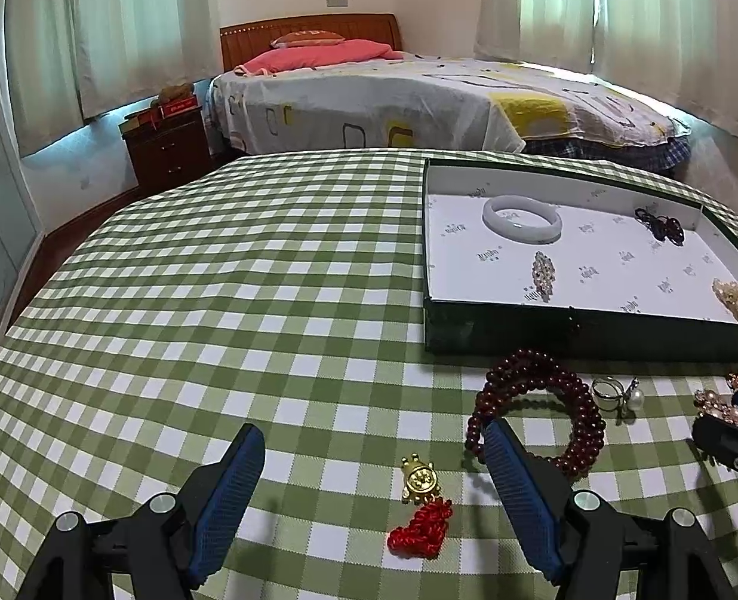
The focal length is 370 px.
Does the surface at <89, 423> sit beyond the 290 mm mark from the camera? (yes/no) No
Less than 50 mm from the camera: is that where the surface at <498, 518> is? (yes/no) No
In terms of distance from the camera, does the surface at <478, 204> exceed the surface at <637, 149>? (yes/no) No
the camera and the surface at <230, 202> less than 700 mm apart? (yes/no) Yes
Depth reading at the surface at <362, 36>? 2211 mm
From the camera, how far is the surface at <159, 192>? 1773 mm
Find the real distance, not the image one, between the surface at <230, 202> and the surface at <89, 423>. 270 mm
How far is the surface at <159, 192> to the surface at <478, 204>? 2015 mm
